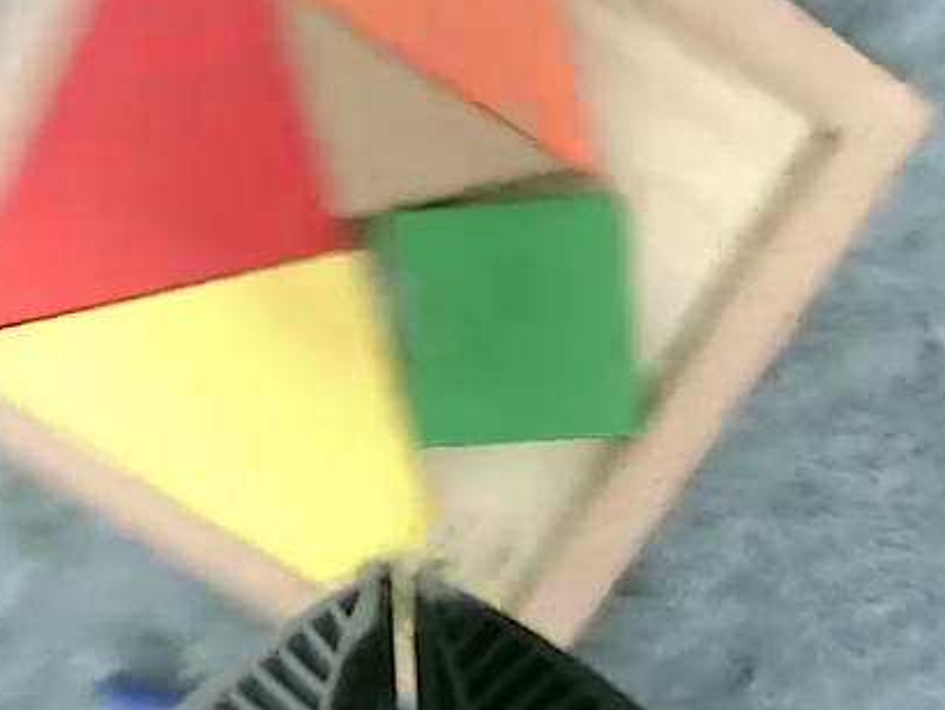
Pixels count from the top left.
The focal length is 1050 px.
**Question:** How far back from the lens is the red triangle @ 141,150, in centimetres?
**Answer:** Roughly 14.0cm.

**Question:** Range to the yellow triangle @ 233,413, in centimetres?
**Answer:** It's 15.0cm away.

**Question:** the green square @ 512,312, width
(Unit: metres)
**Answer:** I'd estimate 0.033m.

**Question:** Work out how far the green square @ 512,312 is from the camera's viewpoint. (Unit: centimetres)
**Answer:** 14.4cm or so.

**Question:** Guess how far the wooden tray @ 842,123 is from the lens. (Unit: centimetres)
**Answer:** I'd estimate 13.5cm.

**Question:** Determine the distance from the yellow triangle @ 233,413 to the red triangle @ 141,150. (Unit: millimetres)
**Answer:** About 37mm, straight-line.

